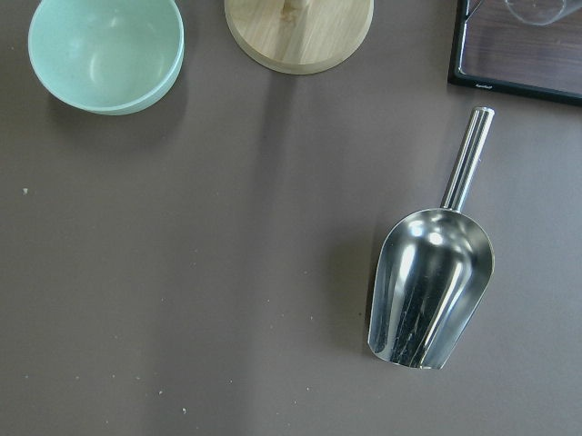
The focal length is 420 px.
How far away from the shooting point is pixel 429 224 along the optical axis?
0.37m

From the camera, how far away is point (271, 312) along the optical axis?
39.2cm

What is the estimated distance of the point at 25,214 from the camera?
40.0cm

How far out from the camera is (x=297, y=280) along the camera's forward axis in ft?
1.30

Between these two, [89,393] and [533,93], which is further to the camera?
[533,93]

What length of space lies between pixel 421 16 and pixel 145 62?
11.07 inches

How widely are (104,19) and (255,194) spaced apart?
8.75 inches

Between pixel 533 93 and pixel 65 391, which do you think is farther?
pixel 533 93

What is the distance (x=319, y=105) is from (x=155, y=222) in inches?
7.74

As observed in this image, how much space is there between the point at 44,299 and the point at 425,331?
0.35 metres

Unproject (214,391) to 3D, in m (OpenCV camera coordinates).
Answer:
(-0.071, 0.160, 0.383)

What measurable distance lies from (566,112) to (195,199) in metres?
0.38

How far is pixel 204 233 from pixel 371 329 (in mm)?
178

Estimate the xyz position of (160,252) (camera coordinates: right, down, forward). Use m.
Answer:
(-0.124, 0.034, 0.398)

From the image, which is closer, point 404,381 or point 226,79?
point 404,381

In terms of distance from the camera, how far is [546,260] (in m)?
0.40

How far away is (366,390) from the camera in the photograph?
38.5 cm

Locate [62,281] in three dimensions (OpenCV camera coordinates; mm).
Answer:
(-215, 61, 393)

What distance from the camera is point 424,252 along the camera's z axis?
37.9 centimetres

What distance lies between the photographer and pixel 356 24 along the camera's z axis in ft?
1.38

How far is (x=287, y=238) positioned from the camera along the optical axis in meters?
0.40
